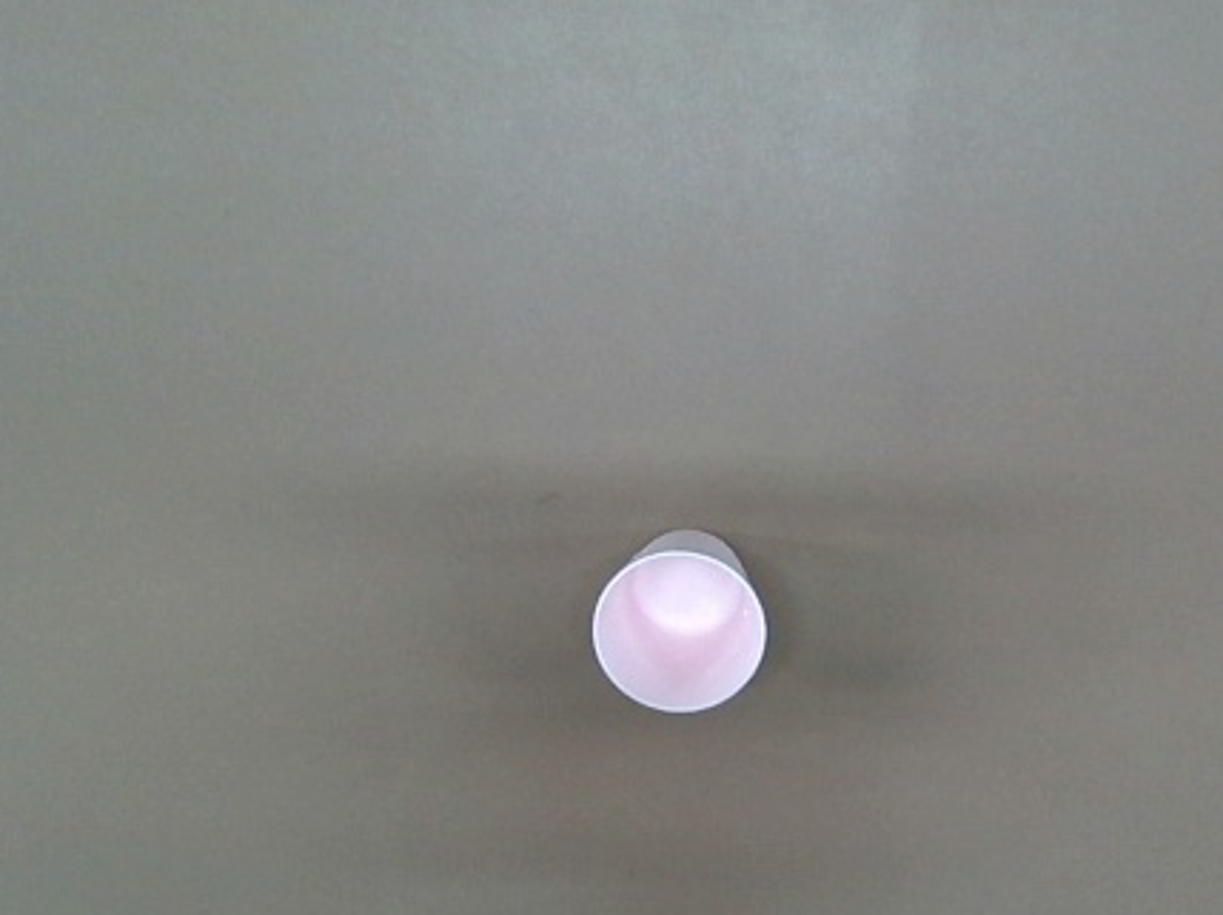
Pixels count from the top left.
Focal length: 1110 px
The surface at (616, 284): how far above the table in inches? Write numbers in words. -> zero inches
